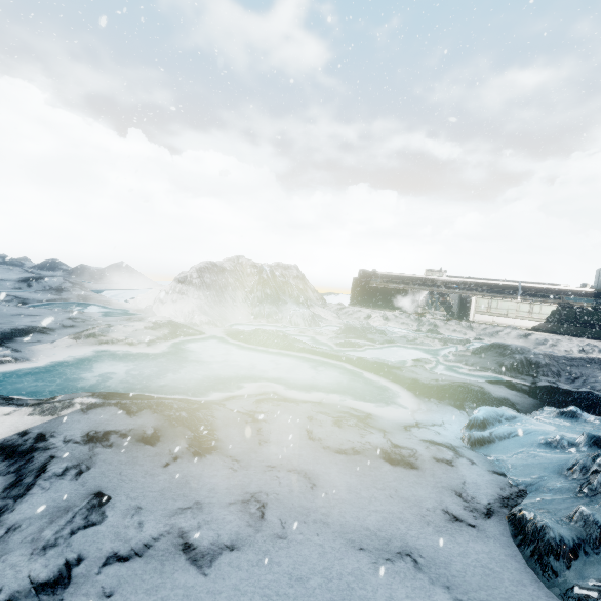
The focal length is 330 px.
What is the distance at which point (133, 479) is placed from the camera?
274 inches

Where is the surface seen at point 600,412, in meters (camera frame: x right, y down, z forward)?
(11.38, 4.29, 12.82)

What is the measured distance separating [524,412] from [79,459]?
15.2m

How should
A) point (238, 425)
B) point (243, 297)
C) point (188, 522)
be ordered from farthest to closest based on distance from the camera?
point (243, 297) → point (238, 425) → point (188, 522)

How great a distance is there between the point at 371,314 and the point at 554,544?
31299mm

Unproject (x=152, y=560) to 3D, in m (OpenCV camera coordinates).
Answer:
(-2.41, 4.23, 5.25)

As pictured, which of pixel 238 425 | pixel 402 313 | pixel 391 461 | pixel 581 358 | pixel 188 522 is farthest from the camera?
pixel 402 313

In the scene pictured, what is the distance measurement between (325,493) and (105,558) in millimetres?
4343

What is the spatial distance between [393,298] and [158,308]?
87.6 ft

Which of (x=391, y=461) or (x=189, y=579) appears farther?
(x=391, y=461)

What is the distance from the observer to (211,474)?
7548 millimetres

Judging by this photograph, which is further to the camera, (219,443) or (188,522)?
(219,443)

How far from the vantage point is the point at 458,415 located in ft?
41.9

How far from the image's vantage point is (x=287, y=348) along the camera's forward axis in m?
20.7

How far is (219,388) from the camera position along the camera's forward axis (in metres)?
13.9

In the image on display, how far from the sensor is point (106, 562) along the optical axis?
5.08m

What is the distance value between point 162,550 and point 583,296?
41.1 m

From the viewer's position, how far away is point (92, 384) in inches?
525

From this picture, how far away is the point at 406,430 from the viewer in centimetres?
1091

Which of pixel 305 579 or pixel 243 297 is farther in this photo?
pixel 243 297

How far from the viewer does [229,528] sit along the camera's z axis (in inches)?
237

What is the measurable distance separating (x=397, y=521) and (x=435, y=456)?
111 inches

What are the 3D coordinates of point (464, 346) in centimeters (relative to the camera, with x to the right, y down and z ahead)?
(1342, 380, 2744)
